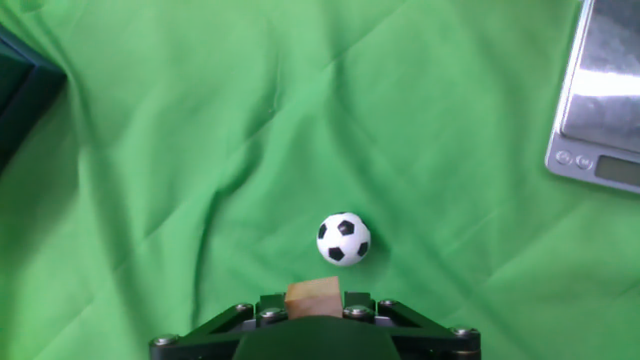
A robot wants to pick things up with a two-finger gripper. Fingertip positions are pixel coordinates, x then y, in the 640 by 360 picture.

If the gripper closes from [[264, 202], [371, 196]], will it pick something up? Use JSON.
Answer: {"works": false, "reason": "slips"}

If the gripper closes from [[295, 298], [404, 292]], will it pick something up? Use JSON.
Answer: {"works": false, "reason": "misses"}

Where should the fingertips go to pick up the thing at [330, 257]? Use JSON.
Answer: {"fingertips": [[304, 235], [384, 236]]}

